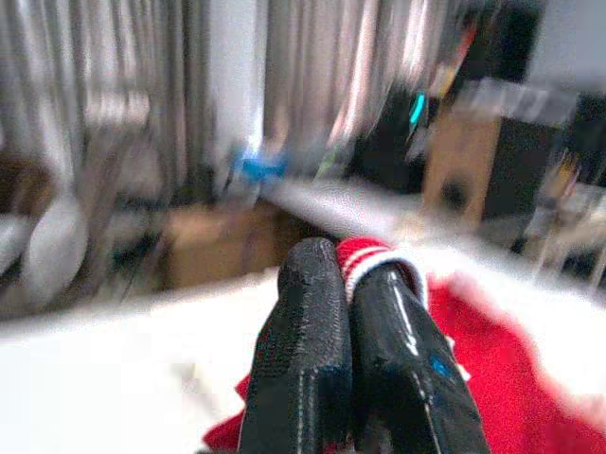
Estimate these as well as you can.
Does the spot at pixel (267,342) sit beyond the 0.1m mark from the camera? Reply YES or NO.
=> NO
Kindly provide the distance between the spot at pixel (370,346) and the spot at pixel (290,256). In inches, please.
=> My estimate is 1.1in.
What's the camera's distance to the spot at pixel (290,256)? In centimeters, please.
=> I'd estimate 8.4cm.
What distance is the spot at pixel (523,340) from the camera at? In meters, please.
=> Close to 0.512m.
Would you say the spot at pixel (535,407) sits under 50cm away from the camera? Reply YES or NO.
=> YES
